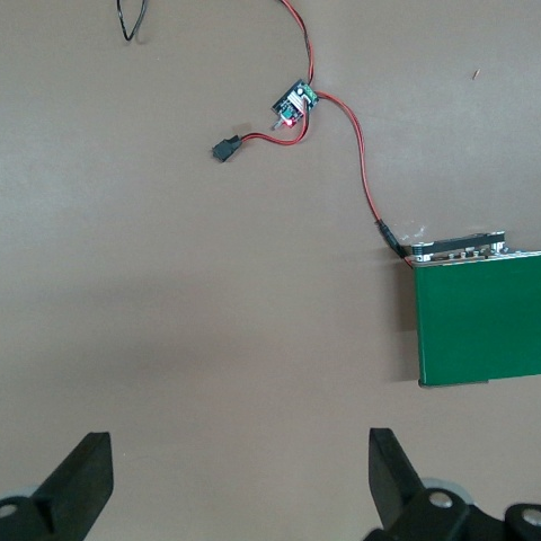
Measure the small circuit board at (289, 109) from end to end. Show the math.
True size ≈ 6.2 cm
Opposite edges: (274, 125), (310, 88)
Size in the image = √((310 − 274)² + (125 − 88)²) = 52 px
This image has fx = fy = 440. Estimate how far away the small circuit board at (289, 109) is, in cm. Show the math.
Depth = focal length × true size ÷ size in the image = 440 × 6.2 ÷ 52 = 52.5 cm
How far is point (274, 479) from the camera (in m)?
0.637
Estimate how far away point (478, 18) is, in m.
0.523
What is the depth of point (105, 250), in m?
0.583
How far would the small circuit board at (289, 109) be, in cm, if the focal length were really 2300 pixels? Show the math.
Depth = focal length × true size ÷ size in the image = 2300 × 6.2 ÷ 52 = 274.2 cm
